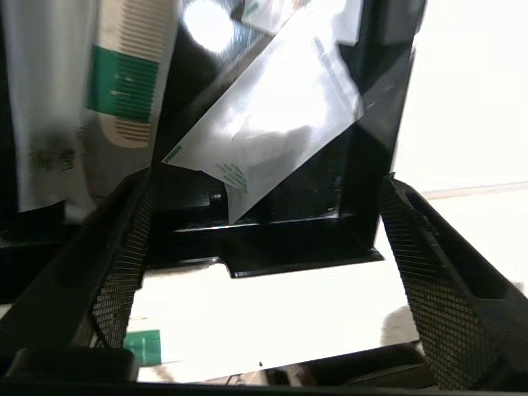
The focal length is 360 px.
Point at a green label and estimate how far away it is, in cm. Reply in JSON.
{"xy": [124, 75], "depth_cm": 16.5}
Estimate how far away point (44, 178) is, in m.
0.175
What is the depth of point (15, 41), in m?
0.149
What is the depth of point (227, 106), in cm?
16.8
